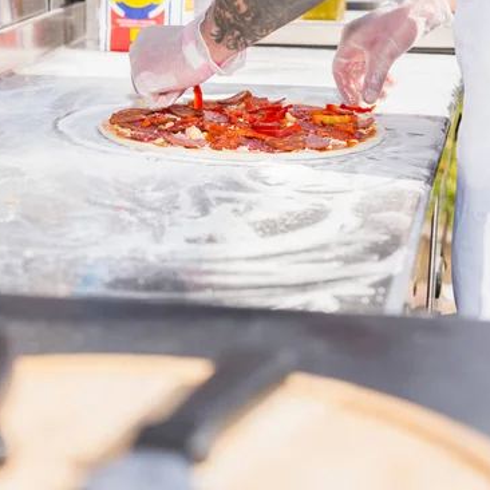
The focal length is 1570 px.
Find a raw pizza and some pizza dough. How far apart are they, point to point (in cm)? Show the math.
Raw pizza: pixel (245, 127), depth ≈ 165.8 cm
Pizza dough: pixel (234, 153), depth ≈ 157.2 cm
Difference in the image plane ≈ 3.6 cm
Depth difference = 165.8 - 157.2 = 8.6 cm
Straight-line distance = √(difference in the image plane² + depth difference²) = √(3.6² + 8.6²) = 9.3 cm
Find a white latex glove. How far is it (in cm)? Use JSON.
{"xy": [386, 39], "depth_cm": 177.7}
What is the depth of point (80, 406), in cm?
100.0
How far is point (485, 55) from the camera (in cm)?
151.4
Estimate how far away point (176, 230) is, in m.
1.333
